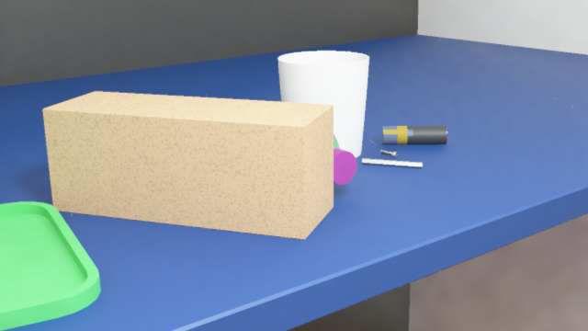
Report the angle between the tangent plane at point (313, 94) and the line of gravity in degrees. 4 deg
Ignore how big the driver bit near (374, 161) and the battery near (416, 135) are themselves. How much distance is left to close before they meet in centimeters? 6.8cm
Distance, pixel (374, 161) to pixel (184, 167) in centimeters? 24.0cm
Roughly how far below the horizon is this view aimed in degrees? 16 deg
